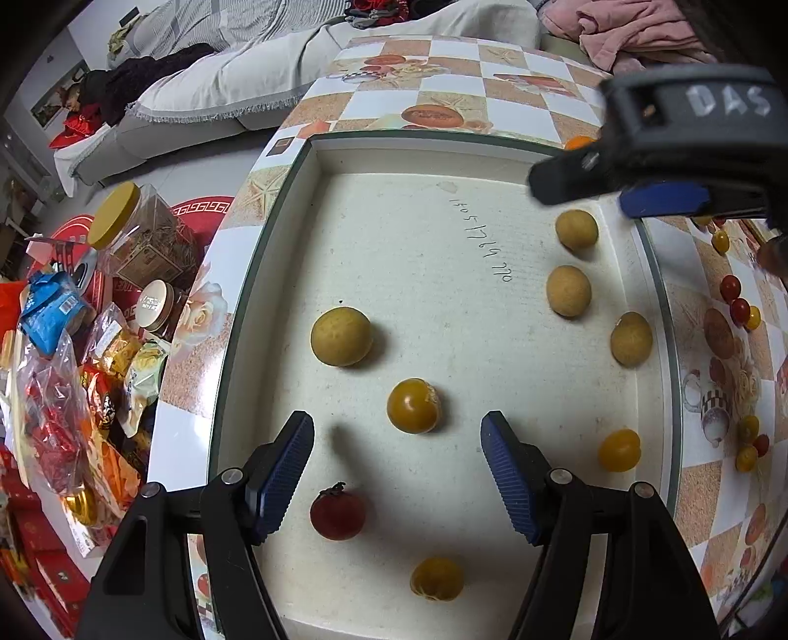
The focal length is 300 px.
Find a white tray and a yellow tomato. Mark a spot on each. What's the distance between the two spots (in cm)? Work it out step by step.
White tray: at (394, 197), depth ~ 17.6 cm
Yellow tomato: at (412, 405), depth ~ 11.5 cm
Gap across the image ~ 11.3 cm
Depth gap = 17.6 - 11.5 = 6.1 cm
Straight-line distance = sqrt(gap across the image**2 + depth gap**2) = sqrt(11.3**2 + 6.1**2) = 12.8 cm
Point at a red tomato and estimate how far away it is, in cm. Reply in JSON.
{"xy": [338, 512], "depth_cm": 10.4}
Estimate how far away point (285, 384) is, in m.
0.142
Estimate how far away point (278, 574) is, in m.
0.110
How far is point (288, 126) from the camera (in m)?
0.224
